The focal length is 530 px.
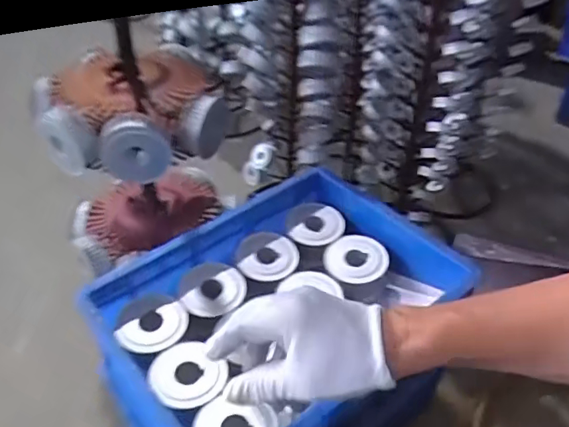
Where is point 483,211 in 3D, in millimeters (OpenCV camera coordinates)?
(442, -5, 1173)

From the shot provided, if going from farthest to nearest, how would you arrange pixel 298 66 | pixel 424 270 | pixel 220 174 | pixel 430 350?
pixel 220 174 > pixel 298 66 > pixel 424 270 > pixel 430 350

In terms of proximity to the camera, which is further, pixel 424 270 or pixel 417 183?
pixel 417 183

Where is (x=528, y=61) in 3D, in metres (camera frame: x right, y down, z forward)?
(0.470, -0.293, 1.017)

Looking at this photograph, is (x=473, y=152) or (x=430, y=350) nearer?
(x=430, y=350)

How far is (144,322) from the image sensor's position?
63.2 cm

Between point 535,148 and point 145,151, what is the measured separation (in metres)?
0.902

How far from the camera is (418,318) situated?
15.33 inches

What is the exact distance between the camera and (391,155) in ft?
3.150

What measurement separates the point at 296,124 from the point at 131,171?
0.378m

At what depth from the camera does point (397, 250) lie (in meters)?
0.736

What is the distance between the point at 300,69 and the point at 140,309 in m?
0.455

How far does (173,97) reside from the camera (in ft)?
2.441

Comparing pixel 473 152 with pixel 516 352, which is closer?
pixel 516 352

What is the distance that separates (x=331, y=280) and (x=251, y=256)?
11.2cm

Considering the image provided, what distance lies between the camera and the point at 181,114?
29.82 inches

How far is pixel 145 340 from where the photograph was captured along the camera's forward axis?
0.613 m

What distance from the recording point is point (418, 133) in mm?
955

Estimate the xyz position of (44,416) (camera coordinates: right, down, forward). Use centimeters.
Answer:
(-34.5, 29.2, 76.1)

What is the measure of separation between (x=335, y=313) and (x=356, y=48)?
789 millimetres

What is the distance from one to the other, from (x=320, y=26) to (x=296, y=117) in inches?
8.42

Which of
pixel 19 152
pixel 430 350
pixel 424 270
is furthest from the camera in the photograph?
pixel 19 152

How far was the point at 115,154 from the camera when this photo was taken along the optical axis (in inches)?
27.02
